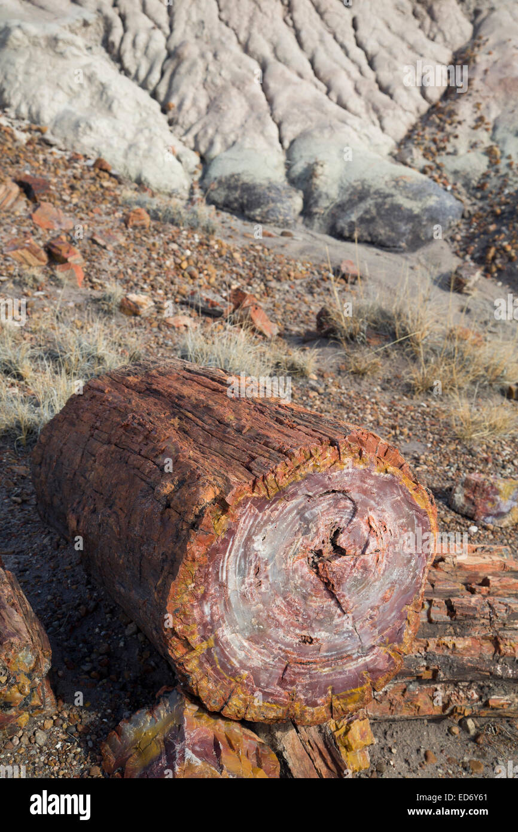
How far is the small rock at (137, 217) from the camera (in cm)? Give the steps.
Edges: (124, 219), (150, 218)
Real size ≈ 32.6 cm
Size in pixels = sqrt((150 - 124)^2 + (219 - 218)^2) = 26 px
Focal length ≈ 580 px
Depth = focal length * real size / size in pixels = 580 * 32.6 / 26 = 727.2 cm
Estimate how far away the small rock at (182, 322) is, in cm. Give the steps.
Edges: (164, 321), (197, 323)
Real size ≈ 31.7 cm
Size in pixels = sqrt((197 - 164)^2 + (323 - 321)^2) = 33 px
Depth = focal length * real size / size in pixels = 580 * 31.7 / 33 = 557.2 cm
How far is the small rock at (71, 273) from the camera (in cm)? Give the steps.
Edges: (55, 274), (84, 274)
Real size ≈ 29.6 cm
Size in pixels = 84 - 55 = 29 px
Depth = focal length * real size / size in pixels = 580 * 29.6 / 29 = 592.0 cm
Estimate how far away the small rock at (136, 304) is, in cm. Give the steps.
Edges: (119, 303), (153, 306)
Real size ≈ 32.8 cm
Size in pixels = sqrt((153 - 119)^2 + (306 - 303)^2) = 34 px
Depth = focal length * real size / size in pixels = 580 * 32.8 / 34 = 559.5 cm
